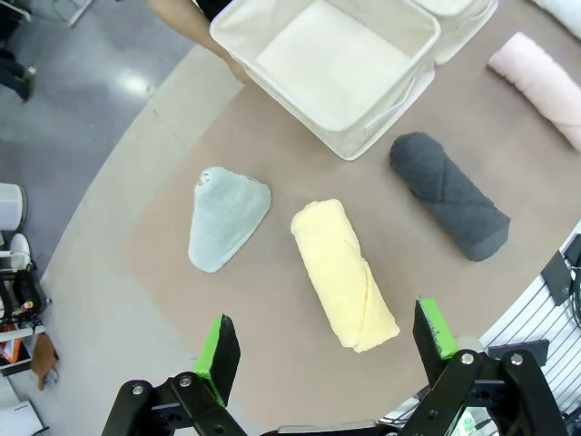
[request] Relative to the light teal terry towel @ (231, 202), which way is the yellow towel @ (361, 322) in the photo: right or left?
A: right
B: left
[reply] A
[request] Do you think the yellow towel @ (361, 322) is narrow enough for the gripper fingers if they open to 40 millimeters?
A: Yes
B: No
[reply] B
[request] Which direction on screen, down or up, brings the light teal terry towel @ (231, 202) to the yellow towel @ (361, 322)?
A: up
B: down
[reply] B
